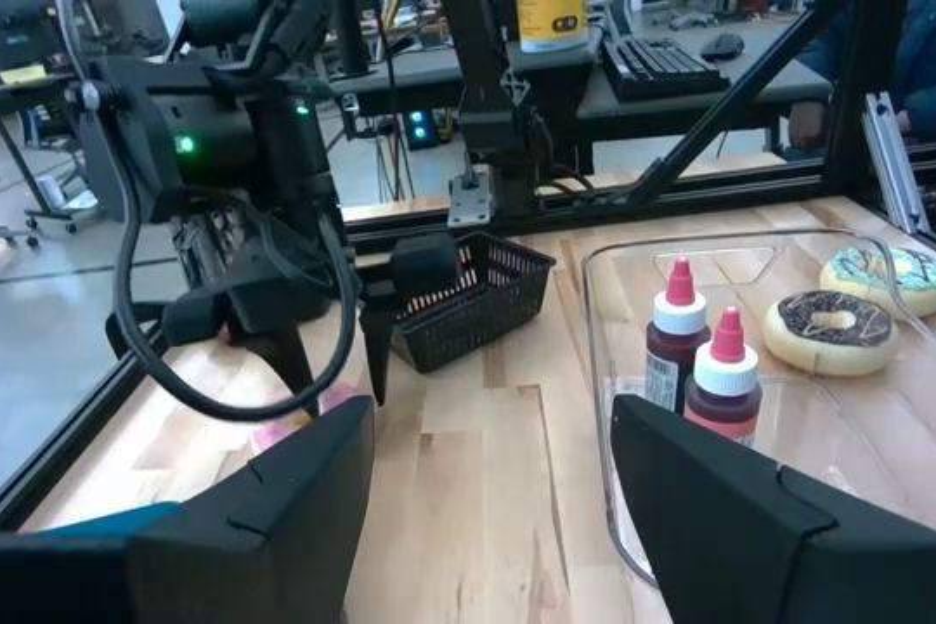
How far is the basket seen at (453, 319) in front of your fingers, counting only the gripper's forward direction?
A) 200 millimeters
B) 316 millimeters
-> B
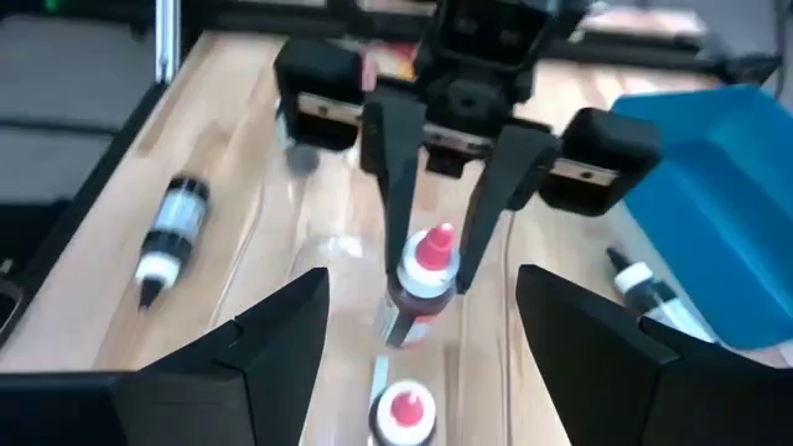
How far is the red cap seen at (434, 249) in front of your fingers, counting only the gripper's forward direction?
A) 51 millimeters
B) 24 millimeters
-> A
